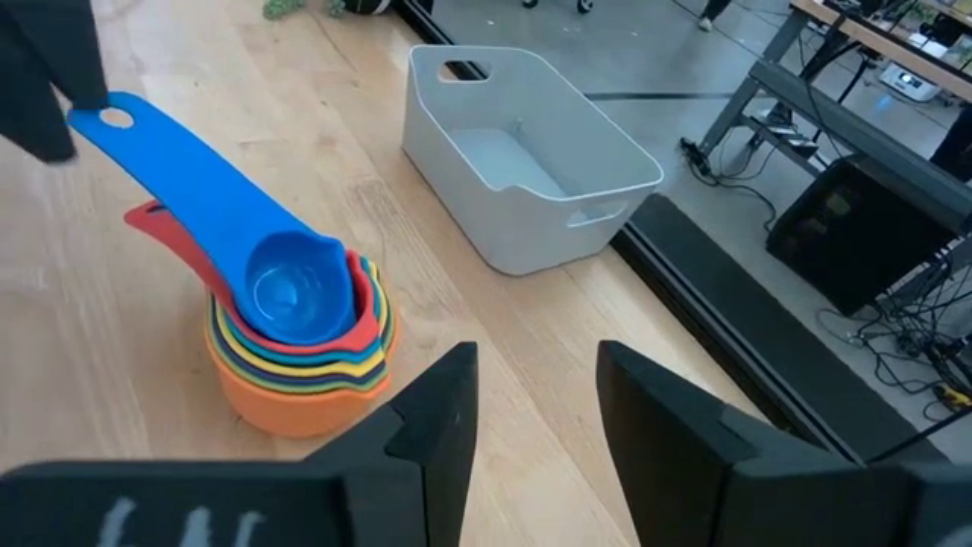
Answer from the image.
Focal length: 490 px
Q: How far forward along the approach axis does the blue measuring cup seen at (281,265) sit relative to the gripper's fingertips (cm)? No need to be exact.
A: 11 cm
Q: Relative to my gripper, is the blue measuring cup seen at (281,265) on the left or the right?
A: left
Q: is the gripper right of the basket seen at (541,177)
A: no
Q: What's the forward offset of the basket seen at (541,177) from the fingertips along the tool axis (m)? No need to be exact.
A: 0.36 m
